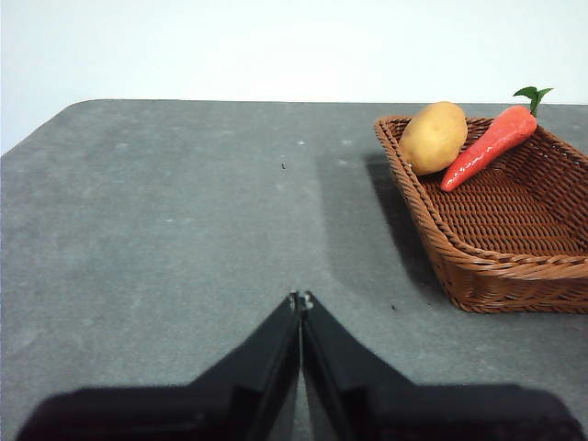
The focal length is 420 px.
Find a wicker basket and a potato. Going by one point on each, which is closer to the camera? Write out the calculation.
Wicker basket: pixel (505, 238), depth ~ 37.8 cm
Potato: pixel (434, 137), depth ~ 42.7 cm
Comparison: 37.8 < 42.7
Closer: wicker basket
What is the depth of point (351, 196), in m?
0.458
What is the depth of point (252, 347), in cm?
9.3
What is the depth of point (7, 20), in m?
0.646
